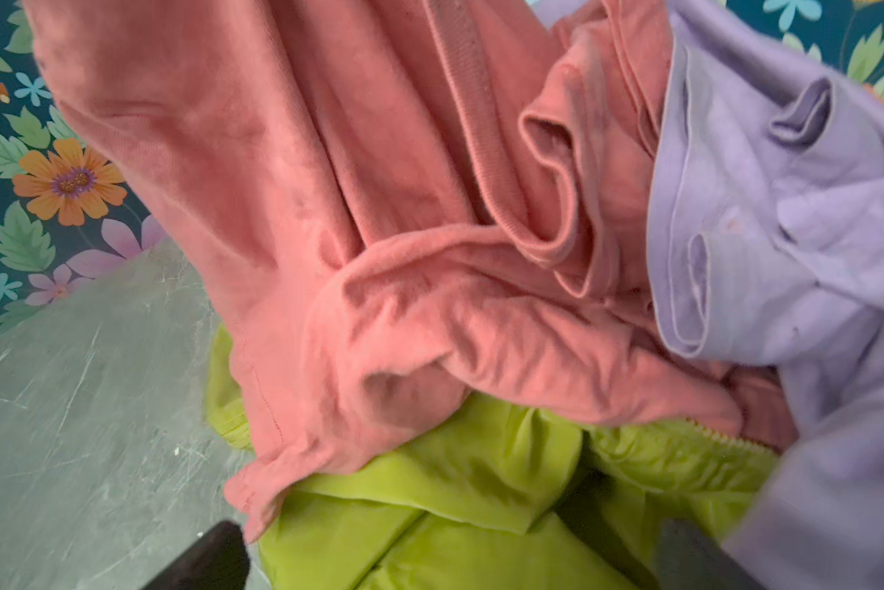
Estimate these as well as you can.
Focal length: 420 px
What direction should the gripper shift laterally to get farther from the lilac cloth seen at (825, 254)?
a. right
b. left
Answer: b
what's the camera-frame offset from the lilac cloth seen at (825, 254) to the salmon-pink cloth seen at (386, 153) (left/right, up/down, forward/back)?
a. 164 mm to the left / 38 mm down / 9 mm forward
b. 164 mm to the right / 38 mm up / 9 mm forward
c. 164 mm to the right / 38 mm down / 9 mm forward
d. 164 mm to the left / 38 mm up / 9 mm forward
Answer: d
